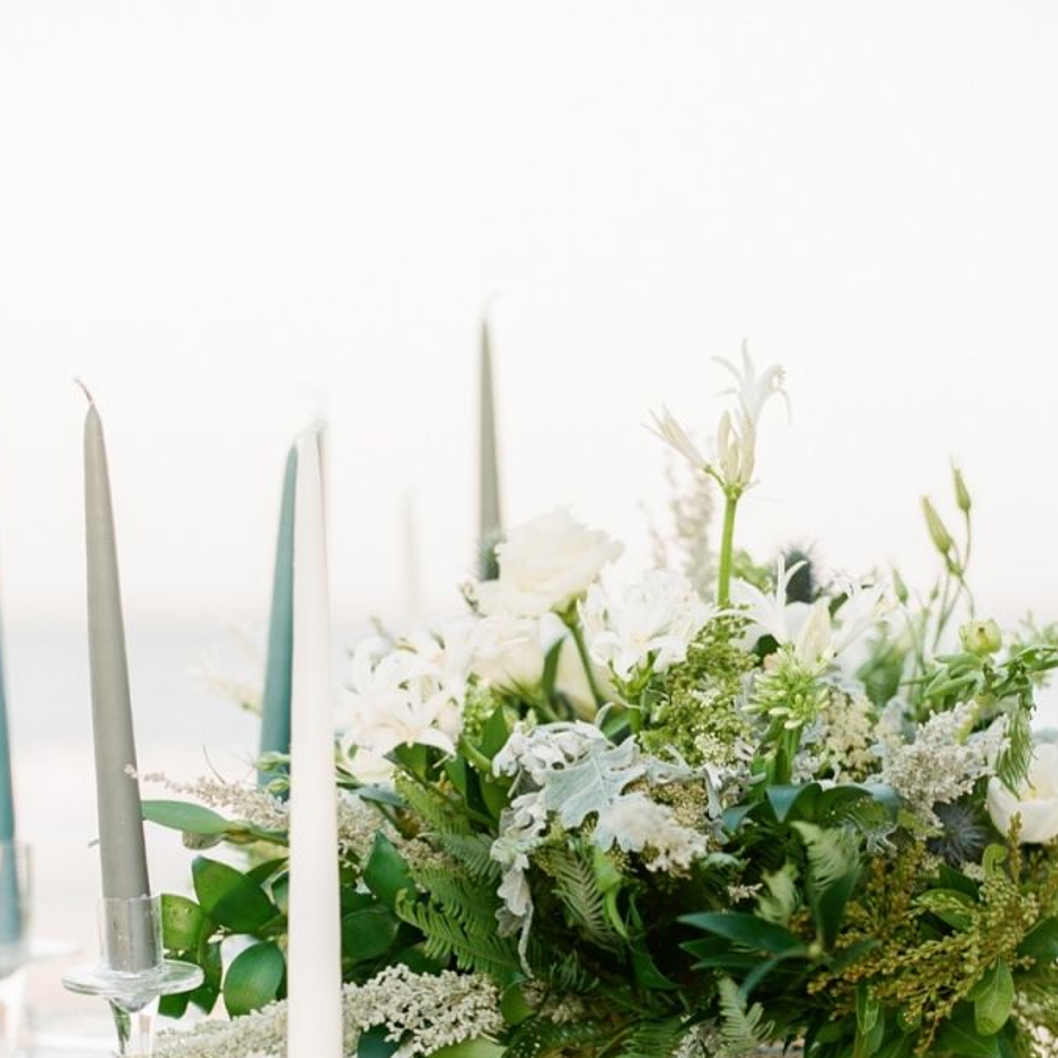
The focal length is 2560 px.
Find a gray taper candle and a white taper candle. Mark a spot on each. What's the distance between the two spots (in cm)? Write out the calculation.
Gray taper candle: pixel (110, 706), depth ≈ 108.7 cm
White taper candle: pixel (315, 843), depth ≈ 101.4 cm
Difference across the image ≈ 10.8 cm
Depth difference = 108.7 - 101.4 = 7.3 cm
Total distance = √(difference across the image² + depth difference²) = √(10.8² + 7.3²) = 13.0 cm
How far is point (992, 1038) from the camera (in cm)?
114.9
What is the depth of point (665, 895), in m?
1.151
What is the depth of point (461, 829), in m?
1.155
